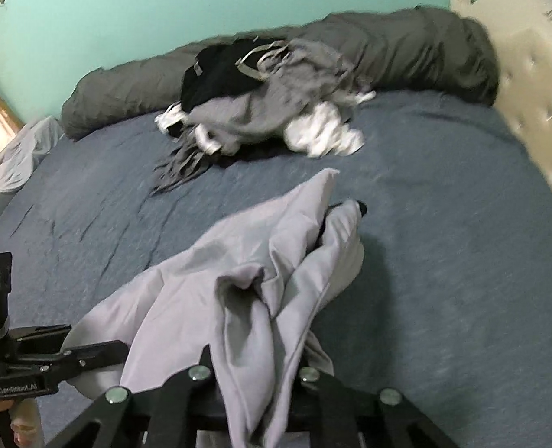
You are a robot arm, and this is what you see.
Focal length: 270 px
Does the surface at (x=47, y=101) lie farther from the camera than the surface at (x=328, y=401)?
yes
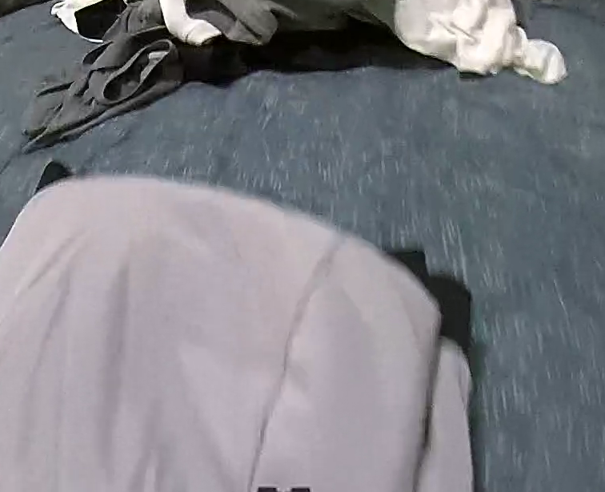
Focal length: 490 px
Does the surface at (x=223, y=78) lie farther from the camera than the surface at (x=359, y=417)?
yes
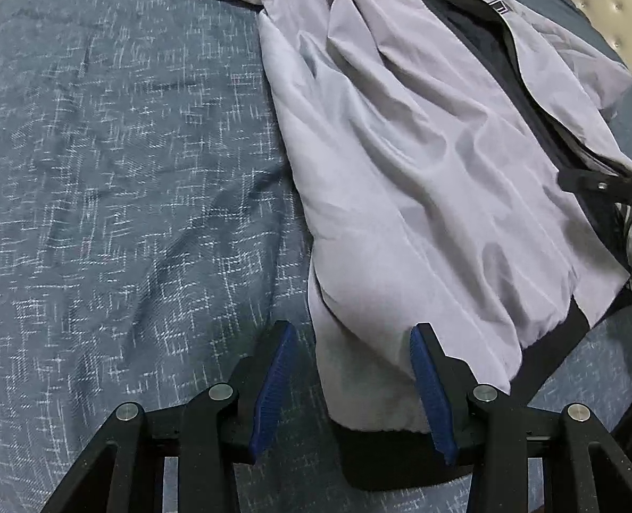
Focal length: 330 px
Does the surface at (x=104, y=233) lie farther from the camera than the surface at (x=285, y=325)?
yes
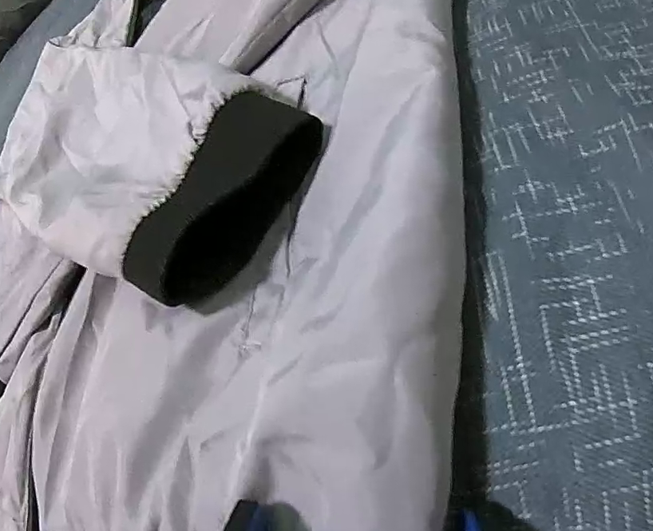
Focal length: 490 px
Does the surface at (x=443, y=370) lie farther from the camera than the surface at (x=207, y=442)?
no
